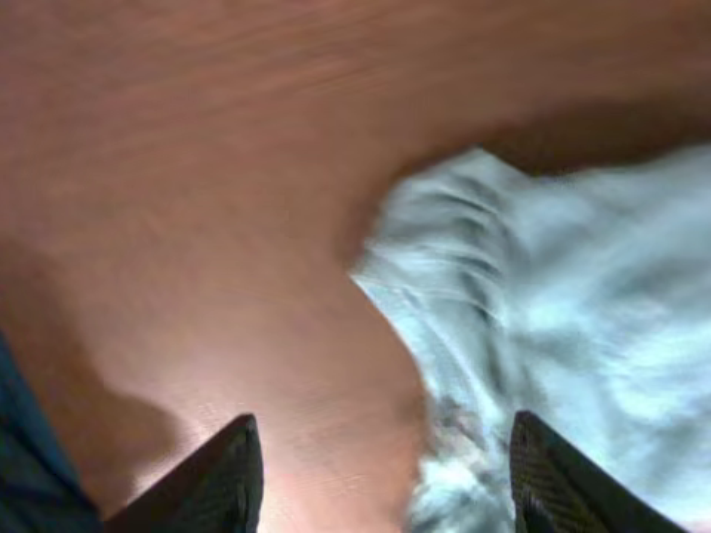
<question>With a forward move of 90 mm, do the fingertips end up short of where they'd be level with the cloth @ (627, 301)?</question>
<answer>yes</answer>
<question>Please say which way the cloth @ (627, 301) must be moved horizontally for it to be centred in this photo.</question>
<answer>left</answer>
